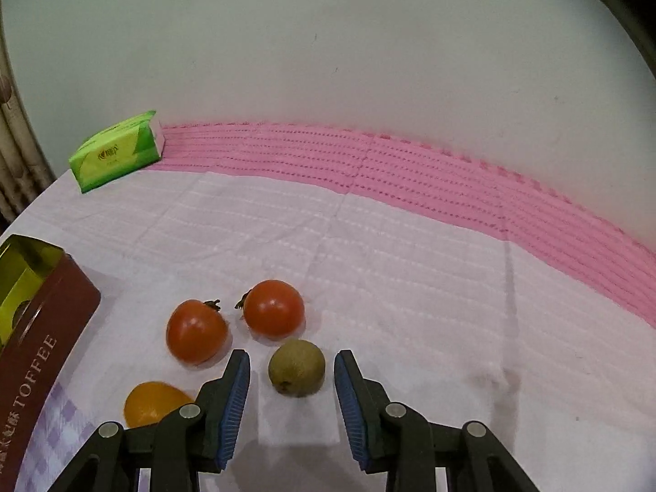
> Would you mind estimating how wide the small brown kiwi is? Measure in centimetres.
2.6 cm.
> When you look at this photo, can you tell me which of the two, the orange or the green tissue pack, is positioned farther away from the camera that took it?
The green tissue pack.
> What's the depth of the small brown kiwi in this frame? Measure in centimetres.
11.9 cm.
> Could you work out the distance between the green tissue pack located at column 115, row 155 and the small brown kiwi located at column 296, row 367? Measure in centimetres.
36.0 cm.
